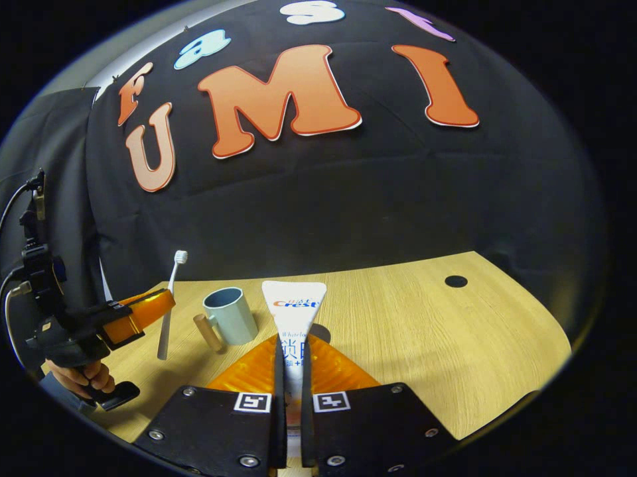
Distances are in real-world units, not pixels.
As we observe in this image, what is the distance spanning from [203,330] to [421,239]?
480 millimetres

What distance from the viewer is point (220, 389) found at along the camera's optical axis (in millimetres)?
59

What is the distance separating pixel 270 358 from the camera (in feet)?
0.33

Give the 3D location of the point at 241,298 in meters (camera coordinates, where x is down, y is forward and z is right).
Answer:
(0.104, 0.297, -0.115)

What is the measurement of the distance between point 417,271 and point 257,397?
0.44 m

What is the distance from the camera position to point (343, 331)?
0.988ft

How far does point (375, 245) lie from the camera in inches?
18.95

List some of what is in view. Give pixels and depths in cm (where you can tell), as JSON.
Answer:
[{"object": "cup", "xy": [229, 317], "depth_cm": 27.9}, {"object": "coaster", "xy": [322, 331], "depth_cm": 31.0}, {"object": "toothbrush", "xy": [170, 311]}, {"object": "wooden desk", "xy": [426, 344], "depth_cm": 22.7}, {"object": "wooden handle", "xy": [208, 332], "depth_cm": 24.8}, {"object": "white toothpaste tube", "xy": [294, 306], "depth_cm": 15.2}]

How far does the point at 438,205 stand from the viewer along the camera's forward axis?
42.0 cm

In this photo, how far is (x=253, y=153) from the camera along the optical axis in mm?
441

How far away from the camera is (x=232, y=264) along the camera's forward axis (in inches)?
22.75

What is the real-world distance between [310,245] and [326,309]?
19.3 centimetres

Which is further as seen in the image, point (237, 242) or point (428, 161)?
point (237, 242)

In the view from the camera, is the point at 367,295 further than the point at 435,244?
No

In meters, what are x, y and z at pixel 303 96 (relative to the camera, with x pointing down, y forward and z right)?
(-0.351, 0.363, -0.018)

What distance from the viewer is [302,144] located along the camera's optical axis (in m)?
0.42

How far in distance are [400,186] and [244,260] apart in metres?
0.45

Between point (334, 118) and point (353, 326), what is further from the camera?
point (334, 118)
